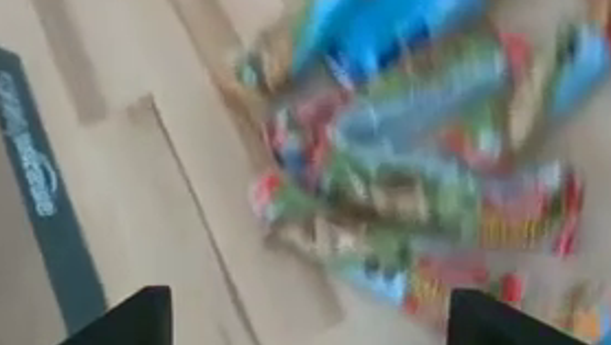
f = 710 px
Estimate depth: the spot at pixel (229, 150).
Estimated at 371 mm.
What depth does the camera see the spot at pixel (374, 49) at?
Around 359 mm.
distance from camera to the spot at pixel (464, 214)?
Somewhere near 326 mm.
What's the depth to the spot at pixel (405, 170)?
That's 336 mm.
